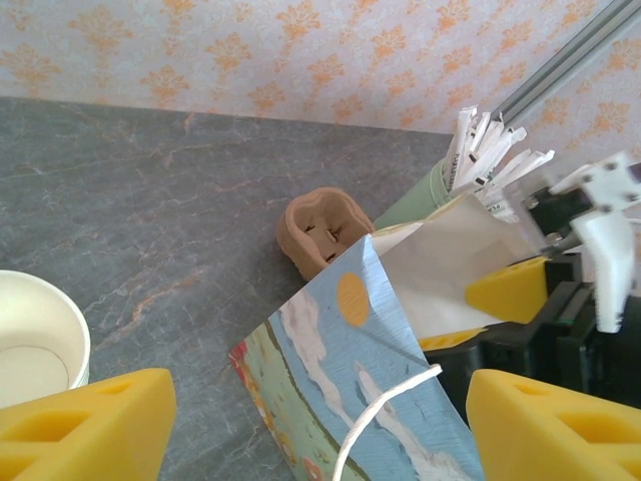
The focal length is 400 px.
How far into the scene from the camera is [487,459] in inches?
3.35

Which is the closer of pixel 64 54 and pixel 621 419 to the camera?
pixel 621 419

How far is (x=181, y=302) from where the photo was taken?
420mm

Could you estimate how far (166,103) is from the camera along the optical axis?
530mm

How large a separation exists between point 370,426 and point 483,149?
1.209 feet

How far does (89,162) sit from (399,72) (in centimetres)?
45.8

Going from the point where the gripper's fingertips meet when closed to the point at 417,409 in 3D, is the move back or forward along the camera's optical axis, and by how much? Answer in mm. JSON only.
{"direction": "forward", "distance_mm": 110}

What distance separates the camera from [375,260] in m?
0.20

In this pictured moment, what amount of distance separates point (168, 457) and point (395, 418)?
238 millimetres

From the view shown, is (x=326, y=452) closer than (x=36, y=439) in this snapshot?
No

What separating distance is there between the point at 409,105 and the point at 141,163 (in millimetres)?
459

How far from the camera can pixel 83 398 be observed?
0.07 metres

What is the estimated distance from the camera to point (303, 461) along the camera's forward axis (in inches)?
13.97

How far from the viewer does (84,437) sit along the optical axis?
0.204 feet

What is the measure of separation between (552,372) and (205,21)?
0.47 metres

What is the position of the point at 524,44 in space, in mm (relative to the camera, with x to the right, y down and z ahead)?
(342, -322, 638)

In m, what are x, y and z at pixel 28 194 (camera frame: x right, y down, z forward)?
(-0.297, -0.048, 0.404)

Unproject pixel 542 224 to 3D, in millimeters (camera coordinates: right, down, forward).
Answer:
(104, -8, 179)

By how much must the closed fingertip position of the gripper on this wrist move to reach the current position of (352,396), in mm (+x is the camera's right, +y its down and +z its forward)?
(22, 62, 152)

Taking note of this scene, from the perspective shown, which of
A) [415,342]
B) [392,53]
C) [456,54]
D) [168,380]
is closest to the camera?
[168,380]

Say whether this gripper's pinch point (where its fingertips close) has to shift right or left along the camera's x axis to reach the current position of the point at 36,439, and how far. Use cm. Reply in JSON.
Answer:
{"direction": "left", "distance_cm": 5.1}

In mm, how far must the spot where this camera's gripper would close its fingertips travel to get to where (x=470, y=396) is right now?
36

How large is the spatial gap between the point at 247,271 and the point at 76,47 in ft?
1.02

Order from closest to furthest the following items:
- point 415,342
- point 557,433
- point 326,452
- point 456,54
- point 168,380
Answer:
point 557,433, point 168,380, point 415,342, point 326,452, point 456,54

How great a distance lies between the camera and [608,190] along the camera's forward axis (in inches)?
6.31

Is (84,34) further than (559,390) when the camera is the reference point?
Yes

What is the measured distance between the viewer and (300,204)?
456 mm
